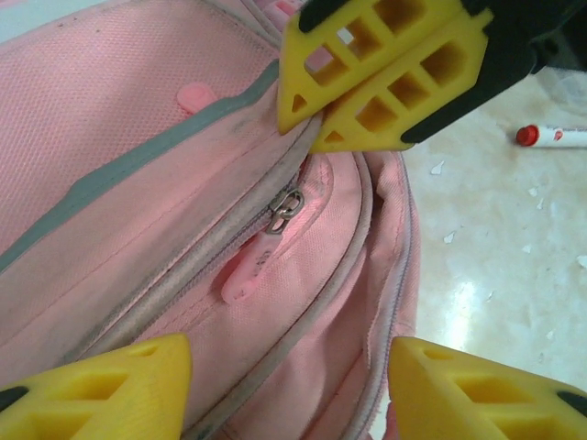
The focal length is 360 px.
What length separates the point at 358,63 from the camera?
0.334 feet

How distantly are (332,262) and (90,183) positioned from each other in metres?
0.096

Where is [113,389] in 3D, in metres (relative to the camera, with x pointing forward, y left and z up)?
(0.073, 0.035, -0.034)

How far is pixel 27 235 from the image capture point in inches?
4.92

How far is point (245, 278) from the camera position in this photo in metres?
0.127

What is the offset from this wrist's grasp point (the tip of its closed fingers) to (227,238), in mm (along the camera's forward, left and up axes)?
(15, 19, 30)

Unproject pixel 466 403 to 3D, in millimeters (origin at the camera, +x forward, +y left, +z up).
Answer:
(61, -31, -31)

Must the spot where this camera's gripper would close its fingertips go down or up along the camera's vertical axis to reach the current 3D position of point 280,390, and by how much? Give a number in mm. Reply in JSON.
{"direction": "down", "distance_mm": 29}

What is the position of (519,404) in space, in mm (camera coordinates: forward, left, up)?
(61, -39, -31)

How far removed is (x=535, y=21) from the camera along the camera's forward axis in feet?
0.288

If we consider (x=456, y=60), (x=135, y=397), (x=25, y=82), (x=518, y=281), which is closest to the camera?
(x=135, y=397)

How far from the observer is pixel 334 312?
14.8cm

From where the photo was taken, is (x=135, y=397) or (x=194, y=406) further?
(x=194, y=406)

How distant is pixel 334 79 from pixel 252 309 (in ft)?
0.275

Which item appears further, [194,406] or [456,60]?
[194,406]

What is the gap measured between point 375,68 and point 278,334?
0.096m

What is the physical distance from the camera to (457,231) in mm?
237

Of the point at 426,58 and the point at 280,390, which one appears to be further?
the point at 280,390

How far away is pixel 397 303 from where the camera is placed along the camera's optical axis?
0.145 metres

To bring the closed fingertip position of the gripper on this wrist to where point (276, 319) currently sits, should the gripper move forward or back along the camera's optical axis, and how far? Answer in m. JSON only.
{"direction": "forward", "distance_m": 0.042}

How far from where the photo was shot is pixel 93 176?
133 millimetres

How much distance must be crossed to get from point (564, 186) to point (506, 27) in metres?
0.231

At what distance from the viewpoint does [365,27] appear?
97 mm

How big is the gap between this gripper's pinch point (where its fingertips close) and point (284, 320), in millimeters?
43

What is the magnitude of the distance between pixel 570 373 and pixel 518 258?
0.071m

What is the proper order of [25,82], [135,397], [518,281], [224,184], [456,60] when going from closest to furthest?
1. [135,397]
2. [456,60]
3. [224,184]
4. [25,82]
5. [518,281]

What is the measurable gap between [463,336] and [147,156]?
195mm
